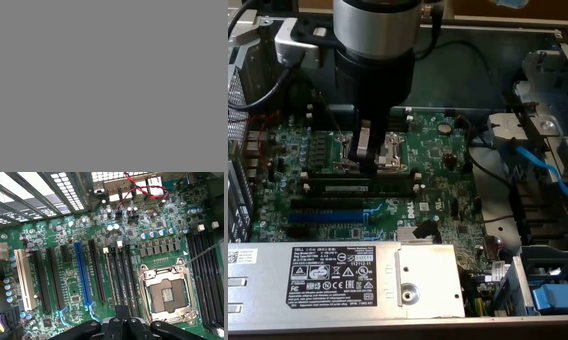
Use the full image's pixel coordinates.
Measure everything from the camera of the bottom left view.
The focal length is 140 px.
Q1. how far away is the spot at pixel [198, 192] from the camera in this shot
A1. 20.7 centimeters

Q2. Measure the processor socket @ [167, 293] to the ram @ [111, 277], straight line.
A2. 8.8 centimeters

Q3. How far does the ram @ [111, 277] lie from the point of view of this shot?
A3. 20.3 centimeters

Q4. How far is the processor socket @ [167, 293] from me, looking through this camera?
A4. 20.4 centimeters

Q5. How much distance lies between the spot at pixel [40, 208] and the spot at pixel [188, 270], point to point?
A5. 24.0 centimeters

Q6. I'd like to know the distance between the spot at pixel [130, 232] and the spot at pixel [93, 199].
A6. 7.4 centimeters

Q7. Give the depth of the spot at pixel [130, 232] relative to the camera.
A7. 20.5 centimeters

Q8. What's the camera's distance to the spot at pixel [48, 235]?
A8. 20.4 centimeters

